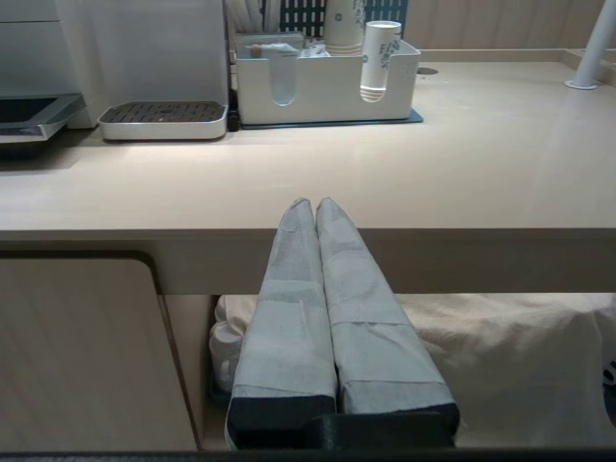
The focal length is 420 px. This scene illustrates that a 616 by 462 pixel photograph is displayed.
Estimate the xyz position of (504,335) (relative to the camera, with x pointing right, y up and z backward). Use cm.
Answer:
(33.6, -18.1, -74.8)

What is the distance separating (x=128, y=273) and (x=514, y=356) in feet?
2.136

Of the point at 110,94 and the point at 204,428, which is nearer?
the point at 110,94

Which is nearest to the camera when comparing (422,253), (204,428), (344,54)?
(422,253)

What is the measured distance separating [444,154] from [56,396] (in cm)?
66.0

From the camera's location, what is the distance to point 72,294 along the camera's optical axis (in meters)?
0.471

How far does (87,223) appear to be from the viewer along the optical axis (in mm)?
434

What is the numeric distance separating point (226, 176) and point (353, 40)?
12.61 inches

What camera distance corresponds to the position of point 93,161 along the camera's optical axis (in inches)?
21.77

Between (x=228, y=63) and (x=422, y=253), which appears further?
(x=228, y=63)

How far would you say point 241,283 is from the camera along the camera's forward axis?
1.585 feet

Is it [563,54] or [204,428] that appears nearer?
[204,428]

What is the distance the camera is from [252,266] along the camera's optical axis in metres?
0.465

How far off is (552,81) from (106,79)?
2.813 ft

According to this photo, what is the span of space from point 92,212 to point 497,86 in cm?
78.6

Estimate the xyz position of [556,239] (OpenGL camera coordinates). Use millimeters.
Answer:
(261, -9, -464)

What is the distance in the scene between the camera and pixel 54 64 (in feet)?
1.867

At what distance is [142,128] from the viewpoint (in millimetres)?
596

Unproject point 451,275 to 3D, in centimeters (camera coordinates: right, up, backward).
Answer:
(16.0, -5.1, -48.6)

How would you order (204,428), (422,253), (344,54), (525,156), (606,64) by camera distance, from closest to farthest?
1. (422,253)
2. (525,156)
3. (344,54)
4. (204,428)
5. (606,64)

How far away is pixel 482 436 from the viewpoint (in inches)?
30.45

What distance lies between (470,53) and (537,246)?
2.319 ft

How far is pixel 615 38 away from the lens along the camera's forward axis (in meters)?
1.030
